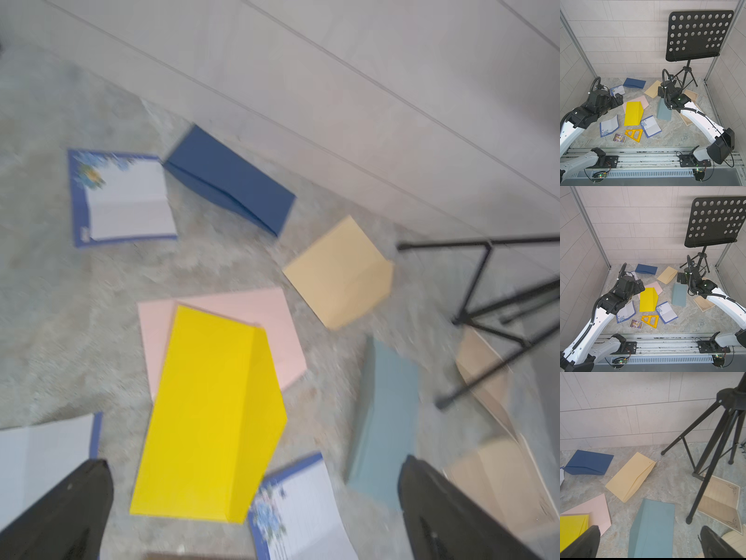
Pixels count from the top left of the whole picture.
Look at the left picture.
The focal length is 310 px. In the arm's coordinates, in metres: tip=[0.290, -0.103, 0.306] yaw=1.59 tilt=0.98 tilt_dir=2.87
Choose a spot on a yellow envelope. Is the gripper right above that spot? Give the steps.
Yellow envelope: at (208, 411)
Where the gripper would land: (147, 462)
Offset right in the image ≈ 0.064 m
Offset up in the image ≈ 0.050 m
Image right, in the arm's axes = (cos(yaw), sin(yaw)) = (cos(1.59), sin(1.59)) = (-0.019, 1.000)
Image up, in the arm's axes = (-sin(yaw), cos(yaw)) = (-1.000, -0.019)
Move = offset right × image right + offset up × image up = 0.064 × (-0.019, 1.000) + 0.050 × (-1.000, -0.019) = (-0.051, 0.063) m
Goal = tip + move = (0.290, -0.103) + (-0.051, 0.063) = (0.239, -0.040) m
Length of the move = √((-0.051)² + 0.063²) = 0.081 m
Lined up (within 0.02 m)? 0.081 ≥ 0.02, so no
